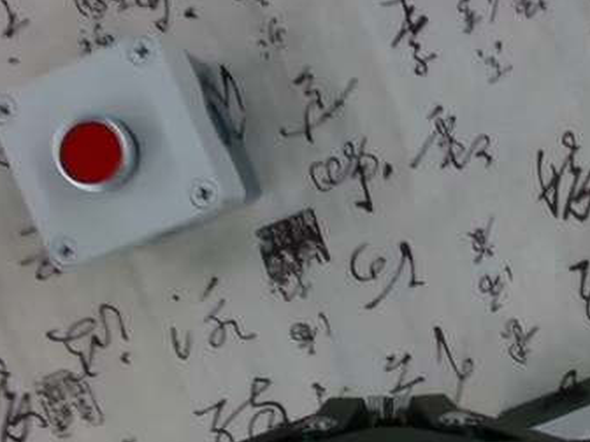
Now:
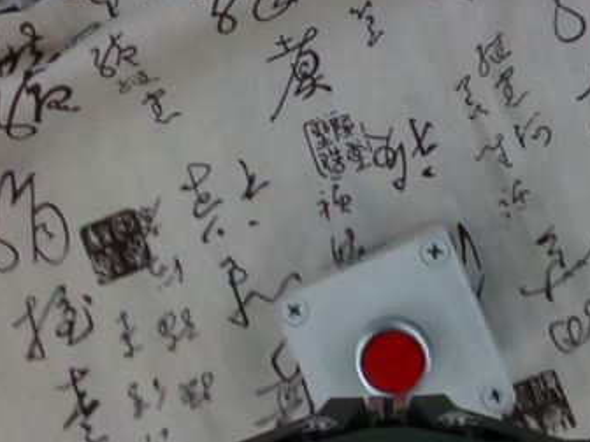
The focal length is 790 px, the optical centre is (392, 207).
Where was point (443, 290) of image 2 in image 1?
[154, 91]
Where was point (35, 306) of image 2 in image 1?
out of view
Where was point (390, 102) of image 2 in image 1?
out of view
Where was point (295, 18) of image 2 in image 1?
out of view
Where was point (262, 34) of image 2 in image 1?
out of view
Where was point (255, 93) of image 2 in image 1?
out of view
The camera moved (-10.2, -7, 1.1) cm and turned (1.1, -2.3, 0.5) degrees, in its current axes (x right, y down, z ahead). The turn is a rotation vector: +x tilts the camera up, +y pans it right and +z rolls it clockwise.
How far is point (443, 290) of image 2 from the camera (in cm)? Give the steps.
In image 1: (154, 91)
Lens distortion: small
With the camera's turn undone = (154, 91) rotated by (-1.1, 2.3, -0.5) degrees = (188, 110)
Disparity in x = 188 − 443 = -255 px
Pixels from centre = 188 − 392 = -204 px
Depth = (focal length × move right − pixels from centre × move ahead) ÷ disparity = (790 × (-10.2) − (-204) × 1.1) ÷ (-255) = (-8058 − (-224.4)) ÷ (-255) = -7833.6 ÷ (-255) = 30.7 cm
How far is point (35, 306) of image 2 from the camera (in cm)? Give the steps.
In image 1: out of view, so can't triangulate
Depth ≈ 40.1 cm
